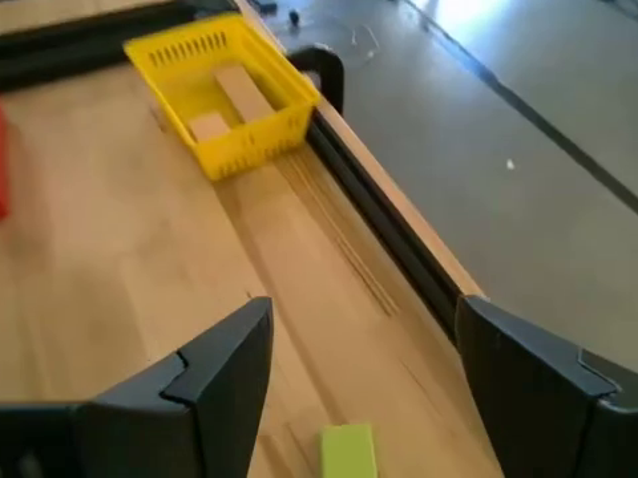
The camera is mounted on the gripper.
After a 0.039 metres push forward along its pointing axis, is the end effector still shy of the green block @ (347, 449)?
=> Yes.
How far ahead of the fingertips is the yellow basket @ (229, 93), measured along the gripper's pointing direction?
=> About 0.332 metres.
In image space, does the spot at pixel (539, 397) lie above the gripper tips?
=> No.
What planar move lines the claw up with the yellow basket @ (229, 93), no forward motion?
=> Correction is 0.104 metres to the left and 0.043 metres up.
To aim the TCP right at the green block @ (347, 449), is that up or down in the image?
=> Looks like down.
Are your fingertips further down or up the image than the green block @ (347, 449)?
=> The fingertips are further up in the image.
